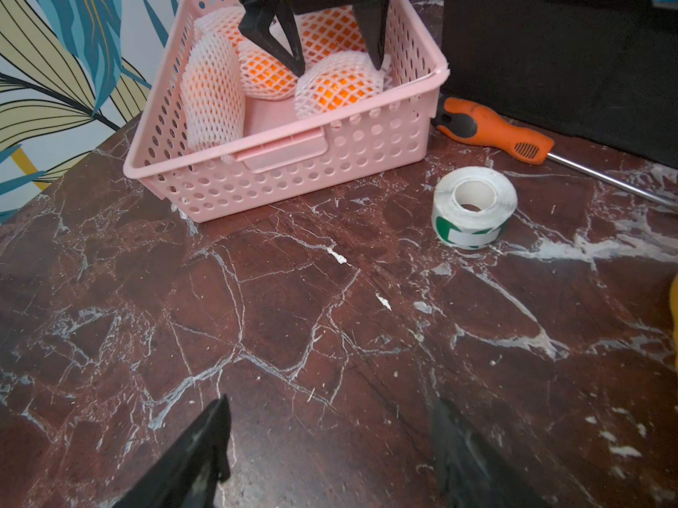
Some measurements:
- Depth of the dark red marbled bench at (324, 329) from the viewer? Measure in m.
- Around 0.215 m.
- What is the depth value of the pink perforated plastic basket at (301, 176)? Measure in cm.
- Around 25.2 cm.
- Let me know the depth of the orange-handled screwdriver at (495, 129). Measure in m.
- Around 0.242 m.
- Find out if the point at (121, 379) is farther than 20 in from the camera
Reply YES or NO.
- NO.
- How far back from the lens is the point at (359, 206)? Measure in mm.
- Around 261 mm.
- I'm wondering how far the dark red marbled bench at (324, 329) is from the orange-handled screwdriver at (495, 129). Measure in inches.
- Around 8.2 in.
